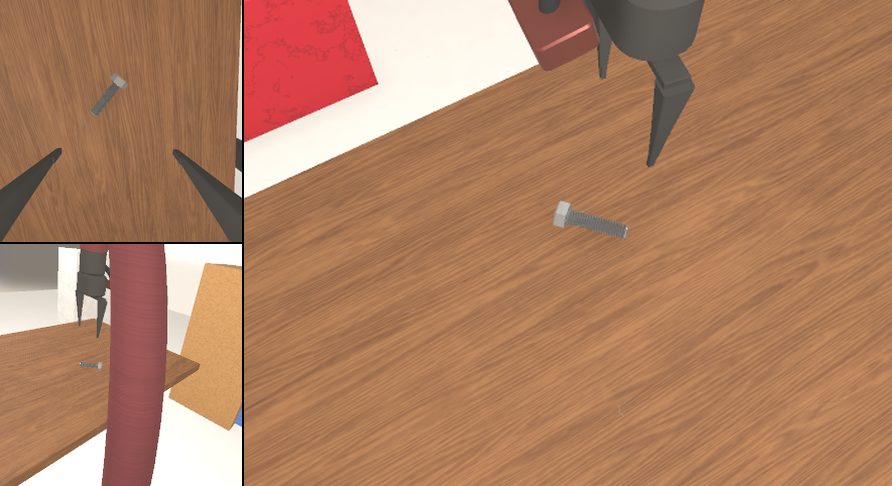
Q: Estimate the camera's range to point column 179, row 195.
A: 12.3 inches.
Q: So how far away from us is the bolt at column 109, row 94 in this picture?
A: 9.4 inches.
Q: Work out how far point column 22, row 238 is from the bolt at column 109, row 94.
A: 15.0 inches.
